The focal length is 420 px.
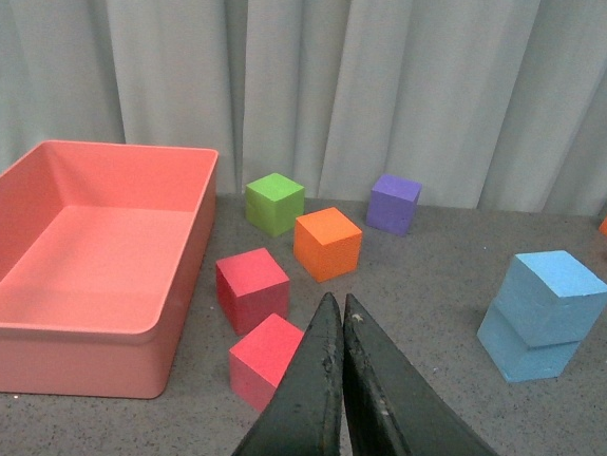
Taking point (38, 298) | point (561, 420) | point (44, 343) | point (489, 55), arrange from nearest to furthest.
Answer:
point (44, 343)
point (561, 420)
point (38, 298)
point (489, 55)

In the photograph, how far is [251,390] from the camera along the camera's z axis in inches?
13.97

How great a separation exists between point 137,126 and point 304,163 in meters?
0.259

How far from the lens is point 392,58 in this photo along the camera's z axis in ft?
1.845

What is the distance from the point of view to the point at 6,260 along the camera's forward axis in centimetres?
48.6

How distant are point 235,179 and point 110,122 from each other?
20.7 centimetres

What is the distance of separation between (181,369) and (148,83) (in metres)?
0.403

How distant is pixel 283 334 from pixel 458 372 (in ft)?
0.620

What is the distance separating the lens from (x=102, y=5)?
55.0 centimetres

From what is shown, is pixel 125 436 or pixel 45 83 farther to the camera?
pixel 45 83

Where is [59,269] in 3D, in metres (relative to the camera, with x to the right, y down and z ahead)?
(-0.296, 0.050, 0.501)

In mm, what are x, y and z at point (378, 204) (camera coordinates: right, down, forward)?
(108, -34, 612)

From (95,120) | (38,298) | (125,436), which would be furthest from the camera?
(95,120)

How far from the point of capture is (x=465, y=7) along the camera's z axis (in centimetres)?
53.8

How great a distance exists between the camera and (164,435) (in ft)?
1.122

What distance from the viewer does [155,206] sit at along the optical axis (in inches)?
24.39

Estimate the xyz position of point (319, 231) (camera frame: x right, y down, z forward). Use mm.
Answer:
(19, 4, 507)

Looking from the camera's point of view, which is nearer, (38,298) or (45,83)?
(38,298)

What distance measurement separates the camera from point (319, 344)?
0.079 m

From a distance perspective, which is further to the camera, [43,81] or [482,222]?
[482,222]

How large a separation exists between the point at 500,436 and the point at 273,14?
0.518m

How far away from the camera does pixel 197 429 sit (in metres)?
0.350

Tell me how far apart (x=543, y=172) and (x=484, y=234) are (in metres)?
0.140
